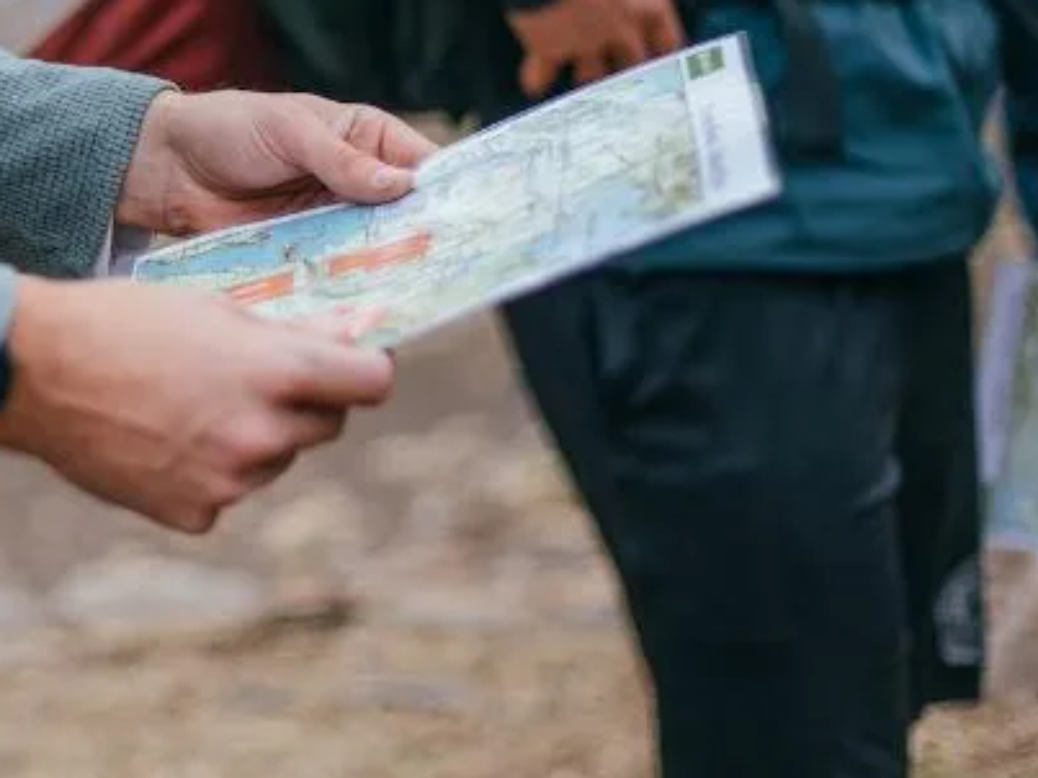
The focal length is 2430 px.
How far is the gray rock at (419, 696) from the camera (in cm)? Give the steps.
Edges: (354, 689), (470, 700)
Real size ≈ 27.4 cm
Size in pixels = √((470 − 354)² + (700 − 689)²) = 117 px
Depth = focal length × real size ÷ size in pixels = 2430 × 27.4 ÷ 117 = 569.1 cm
